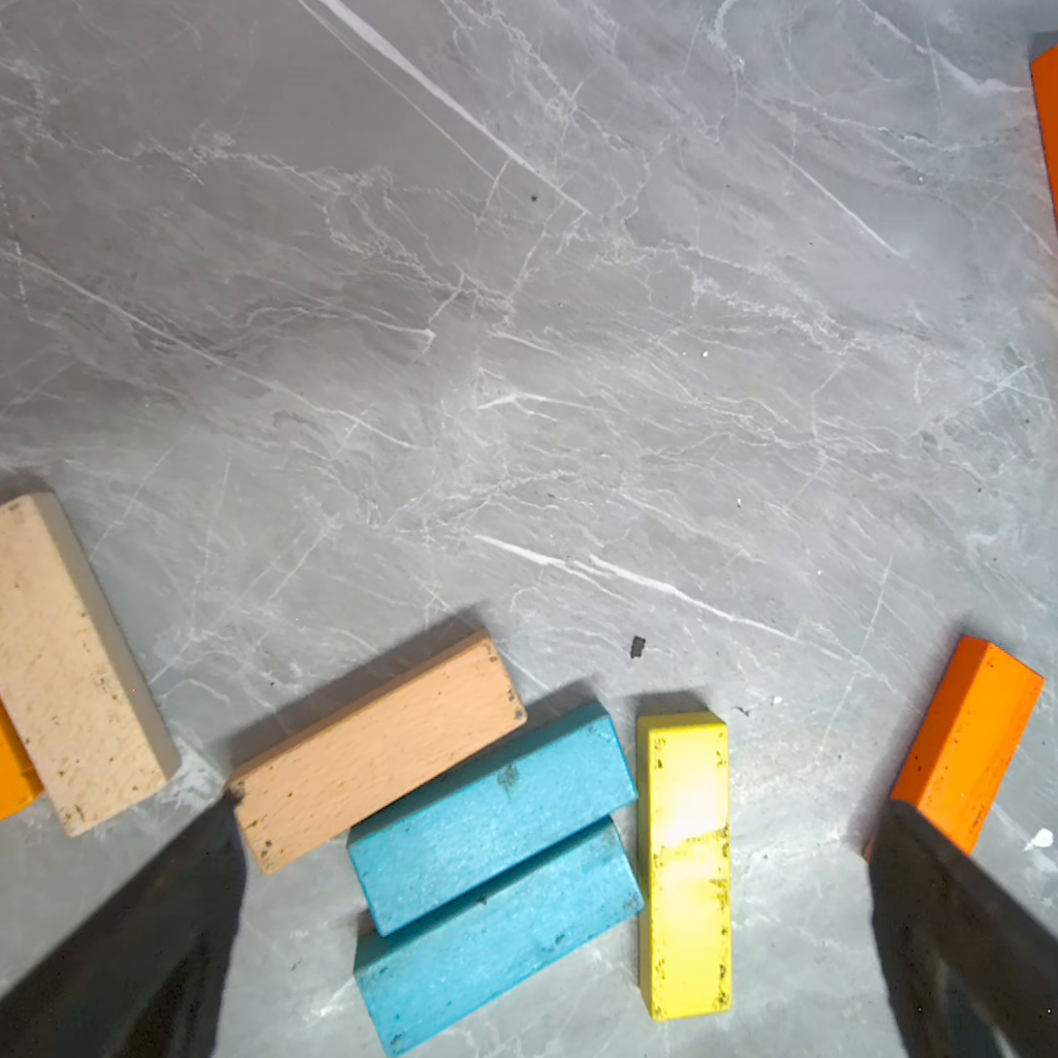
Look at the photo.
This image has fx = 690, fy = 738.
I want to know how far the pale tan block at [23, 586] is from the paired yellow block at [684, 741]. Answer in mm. Around 205 mm.
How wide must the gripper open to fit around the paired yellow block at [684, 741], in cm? Around 2.9 cm.
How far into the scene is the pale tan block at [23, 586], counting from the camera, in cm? Around 19.7 cm.
